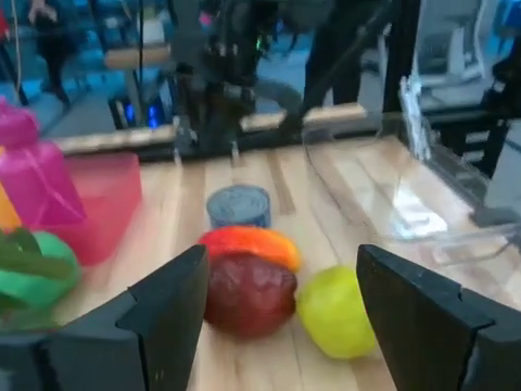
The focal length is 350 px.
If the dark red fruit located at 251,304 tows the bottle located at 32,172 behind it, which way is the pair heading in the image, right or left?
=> right
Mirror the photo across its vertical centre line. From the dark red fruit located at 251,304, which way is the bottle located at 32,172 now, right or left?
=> right
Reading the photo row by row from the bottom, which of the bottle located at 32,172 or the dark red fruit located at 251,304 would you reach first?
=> the dark red fruit
